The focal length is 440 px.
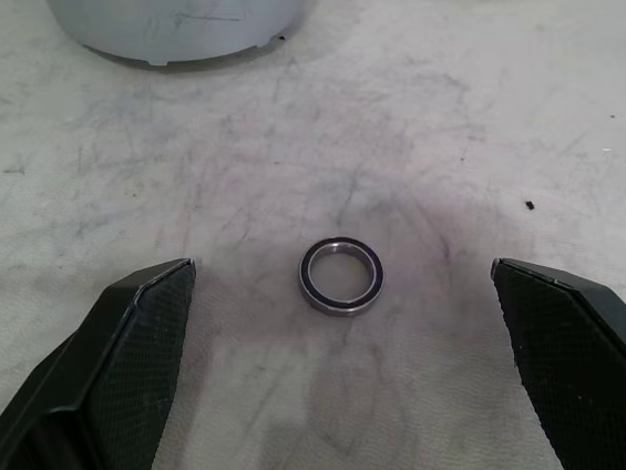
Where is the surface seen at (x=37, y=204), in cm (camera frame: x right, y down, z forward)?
(-7.1, -0.8, 11.0)

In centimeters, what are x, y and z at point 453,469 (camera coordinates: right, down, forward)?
(2.7, 4.5, 8.4)

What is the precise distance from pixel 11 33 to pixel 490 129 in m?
0.164

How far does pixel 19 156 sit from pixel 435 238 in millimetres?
115

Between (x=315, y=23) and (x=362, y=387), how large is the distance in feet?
0.432

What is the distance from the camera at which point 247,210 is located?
11.5 cm

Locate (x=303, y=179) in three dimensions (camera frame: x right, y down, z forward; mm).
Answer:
(-3, -15, 122)

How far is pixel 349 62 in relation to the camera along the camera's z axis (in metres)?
0.151

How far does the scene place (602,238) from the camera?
0.117 meters

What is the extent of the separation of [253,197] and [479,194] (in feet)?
0.205

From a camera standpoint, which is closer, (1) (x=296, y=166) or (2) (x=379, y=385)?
(2) (x=379, y=385)

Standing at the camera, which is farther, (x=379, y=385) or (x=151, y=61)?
(x=151, y=61)

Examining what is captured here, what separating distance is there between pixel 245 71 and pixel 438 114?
0.211 feet

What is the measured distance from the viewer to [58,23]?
0.153 metres

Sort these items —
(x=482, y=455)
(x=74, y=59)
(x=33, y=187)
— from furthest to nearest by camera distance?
(x=74, y=59) → (x=33, y=187) → (x=482, y=455)

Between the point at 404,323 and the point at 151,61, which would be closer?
the point at 404,323

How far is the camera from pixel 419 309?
10.2cm

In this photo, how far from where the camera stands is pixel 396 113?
0.138 metres

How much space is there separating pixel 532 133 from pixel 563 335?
0.083 metres

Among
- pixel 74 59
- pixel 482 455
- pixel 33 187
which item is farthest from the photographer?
pixel 74 59

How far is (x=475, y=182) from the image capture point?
0.411 feet

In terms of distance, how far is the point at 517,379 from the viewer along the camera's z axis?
94mm

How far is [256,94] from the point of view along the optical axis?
0.139 metres
